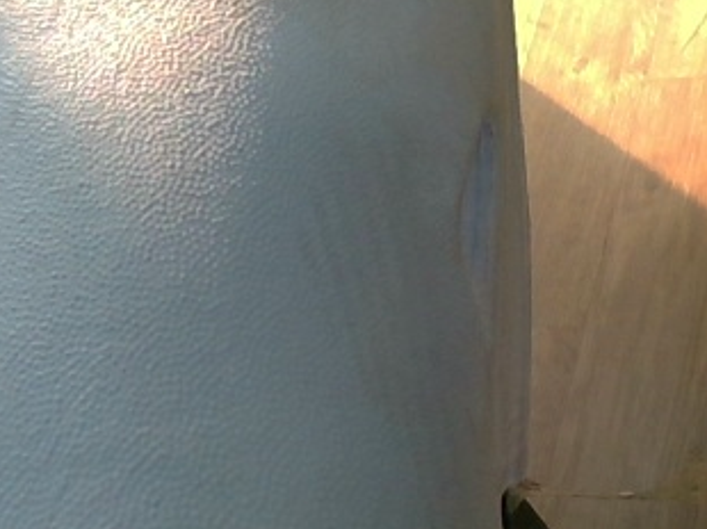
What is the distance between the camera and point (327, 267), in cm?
I'd say 7.4cm.
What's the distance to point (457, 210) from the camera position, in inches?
Roughly 3.3in.
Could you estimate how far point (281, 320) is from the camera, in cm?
Close to 7.1cm.
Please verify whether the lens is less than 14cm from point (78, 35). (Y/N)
Y
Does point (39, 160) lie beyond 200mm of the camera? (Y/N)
N
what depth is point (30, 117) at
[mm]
79mm or so.
